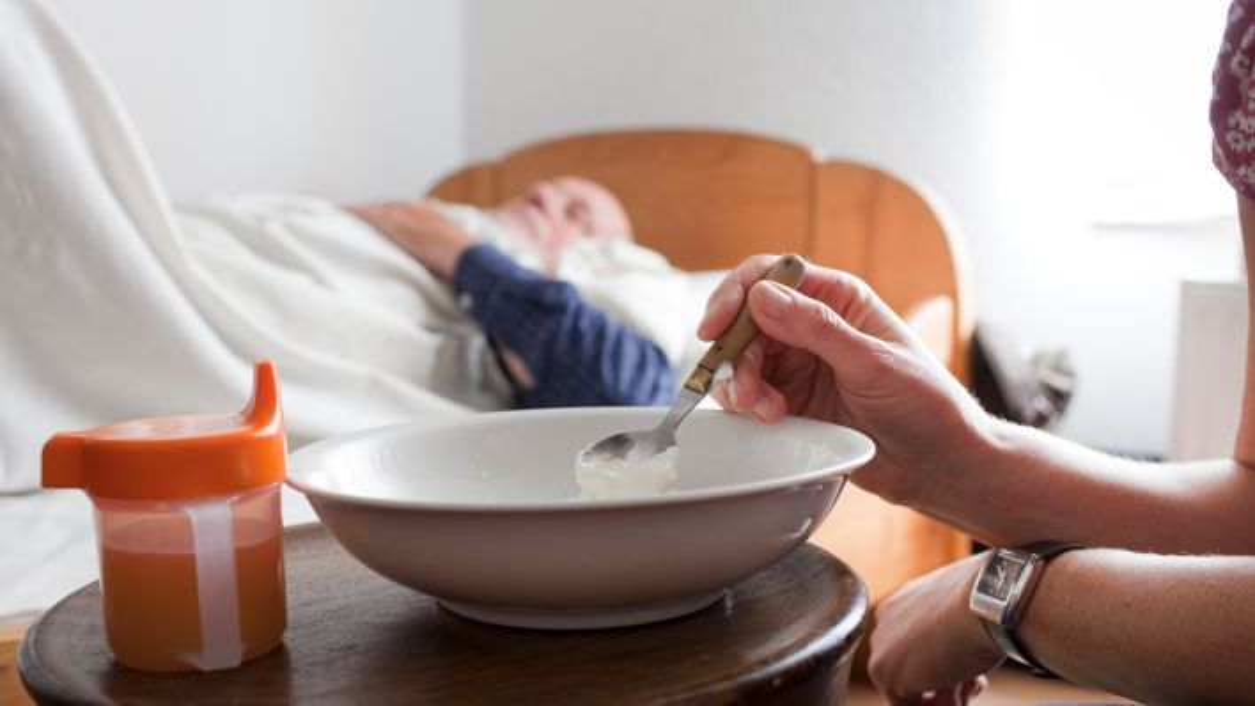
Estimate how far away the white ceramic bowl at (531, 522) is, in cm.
46.1
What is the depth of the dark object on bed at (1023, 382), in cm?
155.7
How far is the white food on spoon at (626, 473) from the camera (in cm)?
58.5
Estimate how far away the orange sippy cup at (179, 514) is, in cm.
44.5
